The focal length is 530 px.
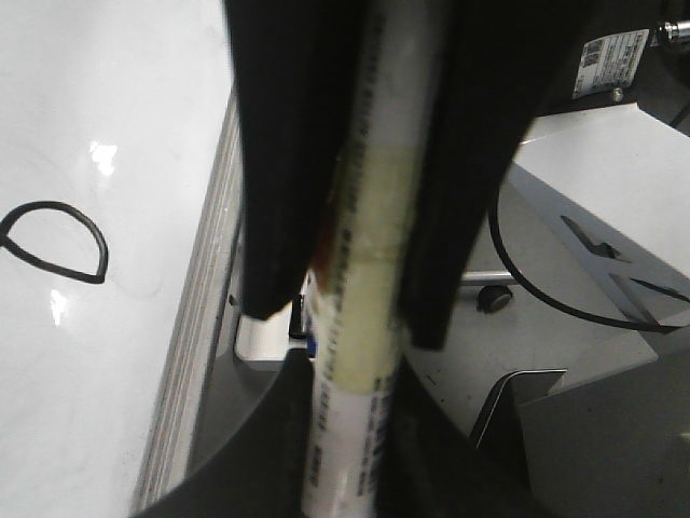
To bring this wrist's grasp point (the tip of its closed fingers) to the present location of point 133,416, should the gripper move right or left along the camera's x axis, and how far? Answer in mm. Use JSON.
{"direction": "left", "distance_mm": 83}

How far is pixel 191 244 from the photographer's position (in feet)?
0.833

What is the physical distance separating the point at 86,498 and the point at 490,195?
19.2cm

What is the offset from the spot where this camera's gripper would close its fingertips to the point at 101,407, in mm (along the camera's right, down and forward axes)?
(-93, 32, 89)

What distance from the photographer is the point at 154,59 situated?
27.7cm

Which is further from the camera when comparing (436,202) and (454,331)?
(454,331)

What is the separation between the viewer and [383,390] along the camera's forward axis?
9.4 centimetres

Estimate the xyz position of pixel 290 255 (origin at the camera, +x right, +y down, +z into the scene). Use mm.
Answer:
(-8, 3, 78)

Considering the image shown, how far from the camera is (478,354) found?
1099 mm

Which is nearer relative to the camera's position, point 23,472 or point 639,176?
point 23,472

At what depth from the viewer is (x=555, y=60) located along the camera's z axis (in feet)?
0.209

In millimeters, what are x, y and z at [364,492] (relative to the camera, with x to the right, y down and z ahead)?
(3, 46, 96)

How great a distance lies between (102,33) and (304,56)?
0.790 ft

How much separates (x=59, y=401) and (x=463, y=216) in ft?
0.609

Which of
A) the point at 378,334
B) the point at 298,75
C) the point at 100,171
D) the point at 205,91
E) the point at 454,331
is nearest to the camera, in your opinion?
the point at 298,75

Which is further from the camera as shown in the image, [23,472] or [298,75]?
[23,472]

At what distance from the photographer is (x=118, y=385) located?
0.693 feet

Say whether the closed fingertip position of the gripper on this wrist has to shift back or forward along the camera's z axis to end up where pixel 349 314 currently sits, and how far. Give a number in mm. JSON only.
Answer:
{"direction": "back", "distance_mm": 28}

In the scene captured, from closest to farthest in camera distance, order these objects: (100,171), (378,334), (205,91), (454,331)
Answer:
(378,334)
(100,171)
(205,91)
(454,331)

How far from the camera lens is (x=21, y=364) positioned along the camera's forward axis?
0.194 metres

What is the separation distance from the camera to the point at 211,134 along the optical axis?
284 millimetres

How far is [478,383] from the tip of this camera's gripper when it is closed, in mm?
1021

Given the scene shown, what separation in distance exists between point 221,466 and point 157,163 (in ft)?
0.698

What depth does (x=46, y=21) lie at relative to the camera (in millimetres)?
247

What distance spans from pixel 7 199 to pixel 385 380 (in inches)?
7.39

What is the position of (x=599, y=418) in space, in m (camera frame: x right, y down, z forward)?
(0.286, 0.203, 0.603)

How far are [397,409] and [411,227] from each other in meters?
0.031
